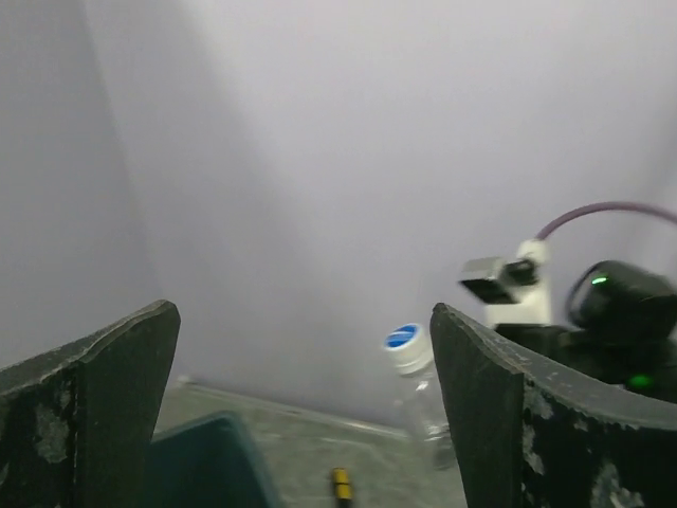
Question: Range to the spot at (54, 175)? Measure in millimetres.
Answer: approximately 740 mm

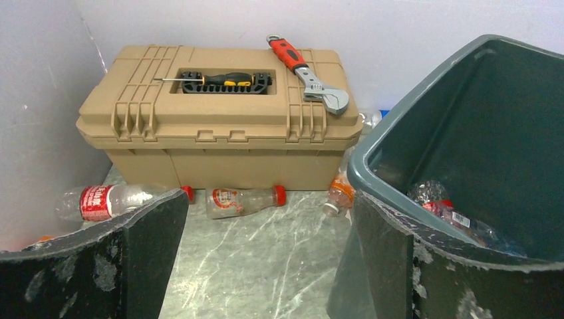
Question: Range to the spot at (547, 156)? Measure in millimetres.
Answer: approximately 358 mm

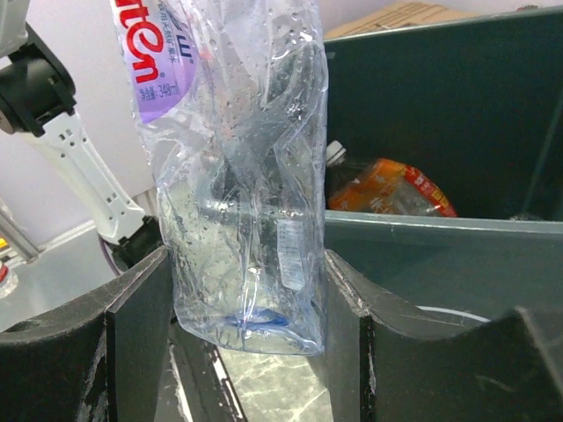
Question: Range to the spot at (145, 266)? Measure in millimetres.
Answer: approximately 116 mm

